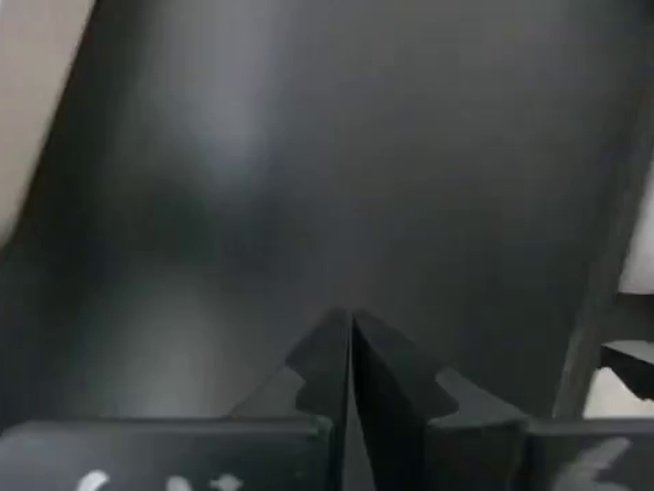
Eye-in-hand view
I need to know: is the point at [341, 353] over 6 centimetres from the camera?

Yep

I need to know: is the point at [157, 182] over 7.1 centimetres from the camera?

Yep

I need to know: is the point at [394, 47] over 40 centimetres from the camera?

Nope

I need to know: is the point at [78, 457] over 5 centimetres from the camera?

Nope

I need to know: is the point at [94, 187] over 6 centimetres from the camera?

Yep

